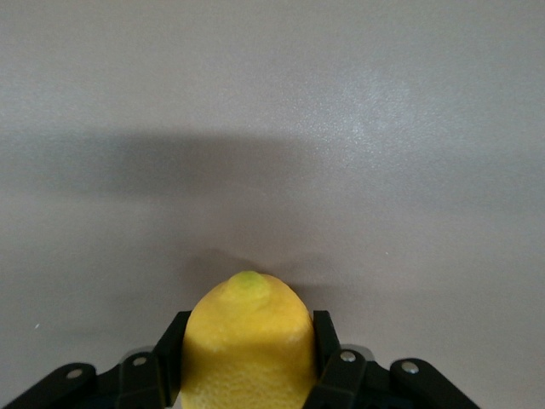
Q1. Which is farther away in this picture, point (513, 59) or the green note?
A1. I can't find the green note in this picture.

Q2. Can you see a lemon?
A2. yep

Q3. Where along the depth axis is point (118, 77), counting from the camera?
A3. About 15.9 centimetres.

